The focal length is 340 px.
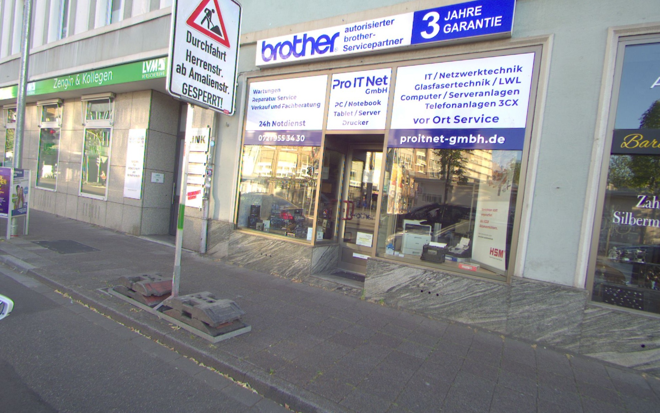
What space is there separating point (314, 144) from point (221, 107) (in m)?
1.87

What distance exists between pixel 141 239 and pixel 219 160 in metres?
2.78

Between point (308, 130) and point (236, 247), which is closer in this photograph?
point (308, 130)

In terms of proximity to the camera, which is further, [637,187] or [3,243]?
[637,187]

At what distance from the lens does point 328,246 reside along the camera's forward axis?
5764mm

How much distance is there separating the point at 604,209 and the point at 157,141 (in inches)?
328

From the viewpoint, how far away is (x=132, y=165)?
7975 mm

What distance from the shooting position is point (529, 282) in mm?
3871

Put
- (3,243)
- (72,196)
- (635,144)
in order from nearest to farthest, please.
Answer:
(635,144) < (3,243) < (72,196)

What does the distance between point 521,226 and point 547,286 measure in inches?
26.8

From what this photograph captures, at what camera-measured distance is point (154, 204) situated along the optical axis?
26.4 ft

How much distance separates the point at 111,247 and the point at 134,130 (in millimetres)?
2930

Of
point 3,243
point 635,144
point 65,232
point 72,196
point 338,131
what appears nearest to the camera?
point 635,144

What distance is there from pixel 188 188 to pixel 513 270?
19.5 feet

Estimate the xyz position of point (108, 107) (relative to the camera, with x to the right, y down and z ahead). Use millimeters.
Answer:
(-6347, -2960, 9646)

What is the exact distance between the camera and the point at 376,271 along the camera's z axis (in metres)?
4.77

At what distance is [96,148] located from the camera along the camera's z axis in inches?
349

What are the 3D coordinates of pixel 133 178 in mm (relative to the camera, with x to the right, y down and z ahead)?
(-4605, -832, 7900)

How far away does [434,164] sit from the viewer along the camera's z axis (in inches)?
483

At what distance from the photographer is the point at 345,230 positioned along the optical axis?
20.0ft

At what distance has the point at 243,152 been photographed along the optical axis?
20.5 feet

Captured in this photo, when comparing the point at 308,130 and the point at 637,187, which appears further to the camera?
the point at 637,187

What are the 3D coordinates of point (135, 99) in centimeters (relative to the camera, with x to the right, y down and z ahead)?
(-462, -263, 799)
